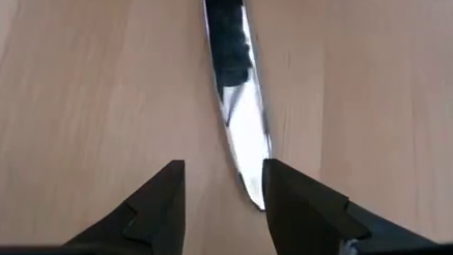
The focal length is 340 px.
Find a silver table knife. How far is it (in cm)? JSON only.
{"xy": [228, 30], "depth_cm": 15.3}
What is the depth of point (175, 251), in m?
0.084
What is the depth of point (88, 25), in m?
0.146
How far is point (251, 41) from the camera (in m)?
0.154
